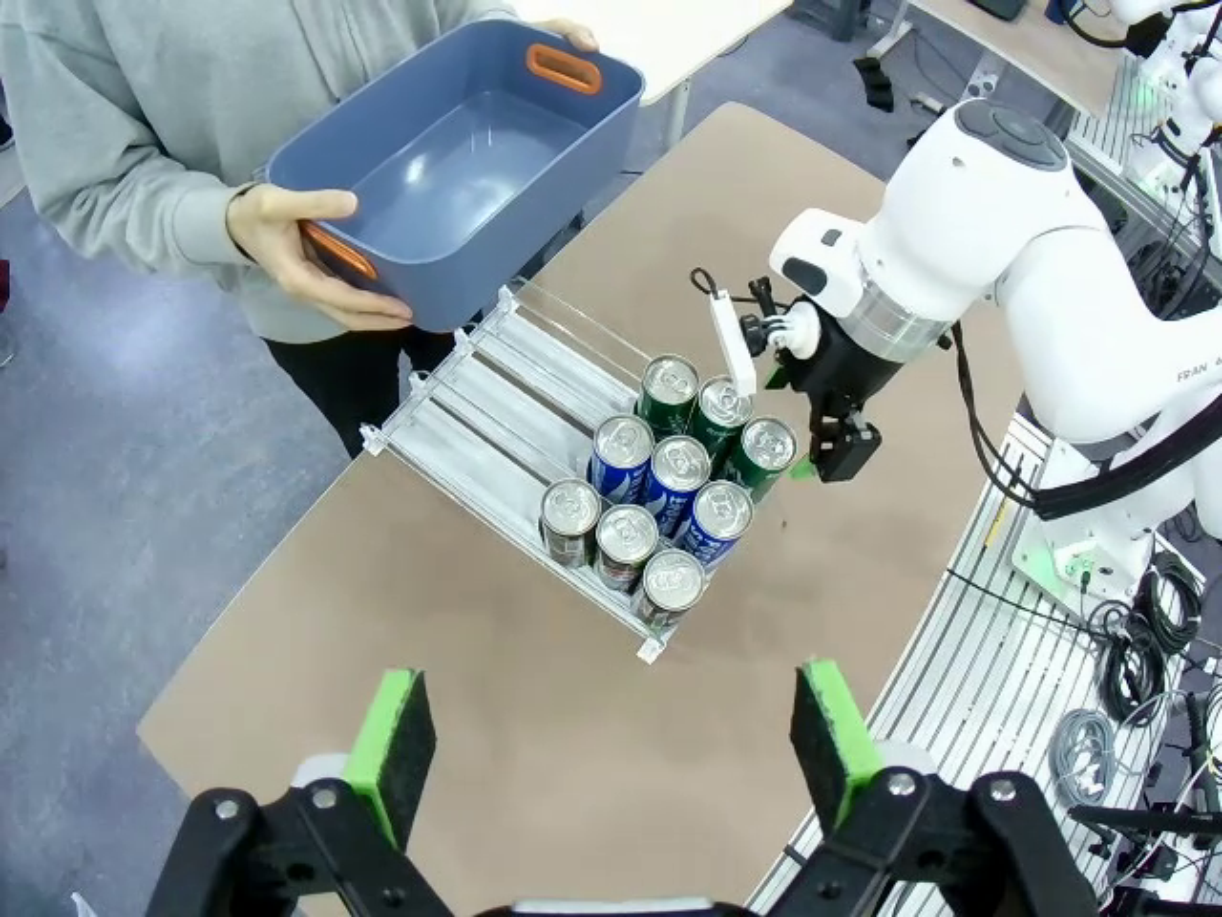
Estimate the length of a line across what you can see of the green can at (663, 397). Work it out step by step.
Real size ~ 4.7 cm
Opposite edges: (641, 392), (694, 404)
Size in pixels = sqrt((694 - 641)**2 + (404 - 392)**2) = 54 px
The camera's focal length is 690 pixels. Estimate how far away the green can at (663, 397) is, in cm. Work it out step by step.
Distance = focal length * real size / size in pixels = 690 * 4.7 / 54 = 60.1 cm
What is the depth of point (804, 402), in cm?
77.5
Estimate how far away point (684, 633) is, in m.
0.665
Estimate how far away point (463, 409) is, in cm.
73.4
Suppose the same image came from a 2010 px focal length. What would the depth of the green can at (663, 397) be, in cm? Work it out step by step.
Distance = focal length * real size / size in pixels = 2010 * 4.7 / 54 = 174.9 cm
